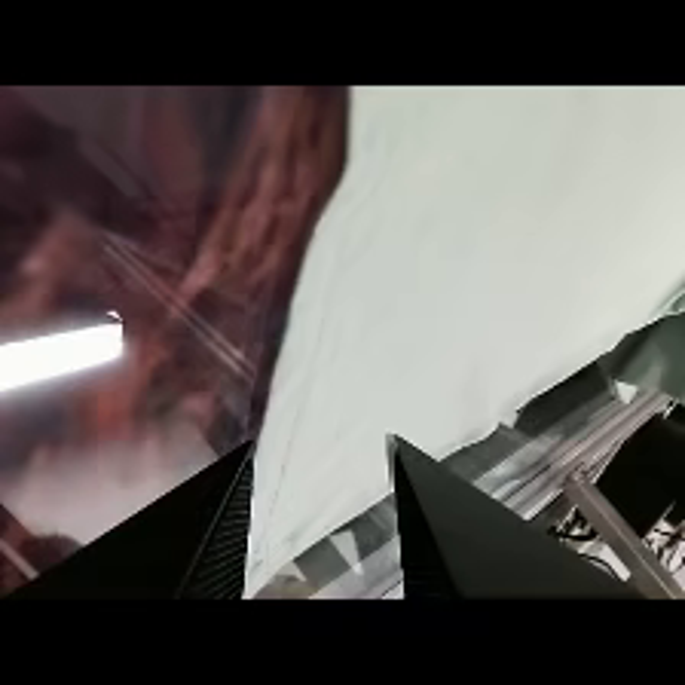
> Camera-to-pixel (41, 356) range?
Approx. 157 mm.
> Could you tell me how far apart pixel (29, 166) and pixel (99, 270) really are?
Approx. 30 mm.
> what is distance of pixel (665, 475) to the camera
Approx. 742 mm.
> How much distance separates the camera from pixel (29, 166)?
Approx. 128 mm.
> Say how much deeper pixel (564, 463) sits than pixel (99, 270).
Approx. 505 mm.
> Give the depth of pixel (246, 148) relative to the camera.
Approx. 162 mm.
> depth from camera for pixel (148, 181)
Approx. 148 mm.
